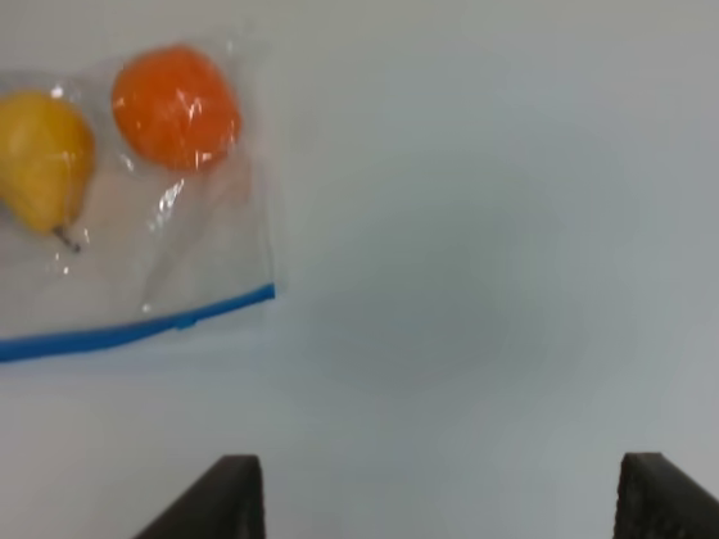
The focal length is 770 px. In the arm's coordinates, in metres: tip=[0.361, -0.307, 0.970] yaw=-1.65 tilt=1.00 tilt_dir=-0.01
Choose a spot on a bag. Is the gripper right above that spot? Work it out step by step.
Bag: at (143, 245)
Where the gripper would land: below the picture
Error right in the picture: about -0.192 m
Error up in the picture: about 0.261 m
Picture right, in the arm's axes = (cos(yaw), sin(yaw)) = (cos(-1.65), sin(-1.65)) = (-0.079, -0.997)
Picture up, in the arm's axes = (-sin(yaw), cos(yaw)) = (0.997, -0.079)
Move = error right * picture right + error up * picture up = -0.192 * (-0.079, -0.997) + 0.261 * (0.997, -0.079) = (0.275, 0.171) m
Goal = tip + move = (0.361, -0.307) + (0.275, 0.171) = (0.636, -0.136) m
Length of the move = sqrt(0.275^2 + 0.171^2) = 0.324 m
Lined up (within 0.02 m)? 0.324 >= 0.02, so no
